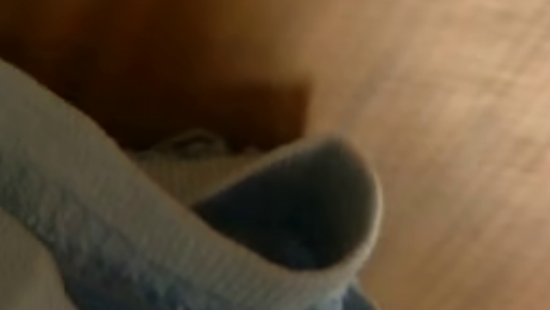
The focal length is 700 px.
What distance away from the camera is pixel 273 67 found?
0.075m

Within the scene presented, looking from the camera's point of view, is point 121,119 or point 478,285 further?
point 478,285

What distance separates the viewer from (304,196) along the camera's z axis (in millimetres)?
79

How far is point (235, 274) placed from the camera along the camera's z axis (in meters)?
0.071

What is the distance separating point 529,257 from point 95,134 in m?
0.057

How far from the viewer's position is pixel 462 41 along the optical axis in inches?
2.96

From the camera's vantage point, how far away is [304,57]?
0.244 feet

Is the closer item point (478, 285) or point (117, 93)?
point (117, 93)

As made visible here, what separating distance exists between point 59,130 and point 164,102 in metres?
0.012

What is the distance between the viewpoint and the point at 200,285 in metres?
0.071

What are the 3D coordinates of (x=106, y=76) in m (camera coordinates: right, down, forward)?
(-0.018, -0.008, 0.073)

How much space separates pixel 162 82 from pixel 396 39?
0.082 feet

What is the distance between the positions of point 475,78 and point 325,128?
0.055 ft

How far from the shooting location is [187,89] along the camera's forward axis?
2.95 inches

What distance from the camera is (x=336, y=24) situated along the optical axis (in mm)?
73

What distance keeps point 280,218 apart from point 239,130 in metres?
0.011

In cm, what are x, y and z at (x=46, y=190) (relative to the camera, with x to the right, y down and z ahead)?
(-2.4, 0.4, 7.1)

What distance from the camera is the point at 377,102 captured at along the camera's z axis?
0.256 ft

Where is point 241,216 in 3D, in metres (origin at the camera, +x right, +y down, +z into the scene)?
(-0.004, 0.007, 0.078)
